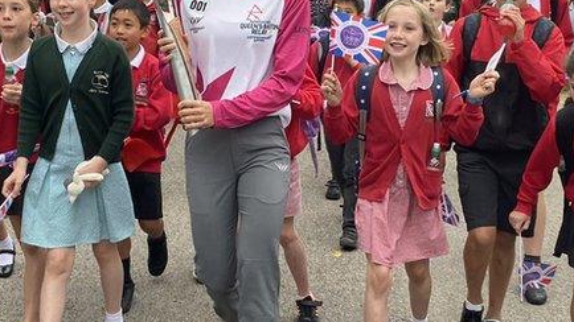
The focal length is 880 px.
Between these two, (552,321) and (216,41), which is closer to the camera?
(216,41)

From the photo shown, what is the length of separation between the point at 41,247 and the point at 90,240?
22 cm

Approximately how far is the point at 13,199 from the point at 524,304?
2.89m

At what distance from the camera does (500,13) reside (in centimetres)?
397

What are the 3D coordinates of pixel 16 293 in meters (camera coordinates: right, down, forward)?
(-1.53, 0.75, 4.83)

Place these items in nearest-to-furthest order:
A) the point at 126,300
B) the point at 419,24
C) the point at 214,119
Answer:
the point at 214,119
the point at 419,24
the point at 126,300

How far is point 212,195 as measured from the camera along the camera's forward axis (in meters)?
3.46

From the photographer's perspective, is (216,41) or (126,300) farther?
(126,300)

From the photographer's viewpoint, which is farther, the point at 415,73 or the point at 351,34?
the point at 351,34

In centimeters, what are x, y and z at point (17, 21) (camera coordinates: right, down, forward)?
(-134, -70, 432)

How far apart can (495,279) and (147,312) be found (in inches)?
71.7

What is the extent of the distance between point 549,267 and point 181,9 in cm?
223

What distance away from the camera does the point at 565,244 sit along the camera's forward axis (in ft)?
13.5

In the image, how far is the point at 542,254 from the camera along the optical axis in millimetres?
5957

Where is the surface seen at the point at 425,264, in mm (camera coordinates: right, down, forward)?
(628, 476, 4036)

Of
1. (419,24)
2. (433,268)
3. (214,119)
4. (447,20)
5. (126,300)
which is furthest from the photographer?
(447,20)

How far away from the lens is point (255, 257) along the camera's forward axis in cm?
338

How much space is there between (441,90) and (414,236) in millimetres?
665

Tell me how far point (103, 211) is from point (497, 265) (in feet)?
6.36

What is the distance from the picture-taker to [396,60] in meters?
3.98

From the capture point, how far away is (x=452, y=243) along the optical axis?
6172 mm

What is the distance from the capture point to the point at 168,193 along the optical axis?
7272 mm

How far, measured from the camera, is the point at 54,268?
3.73 metres
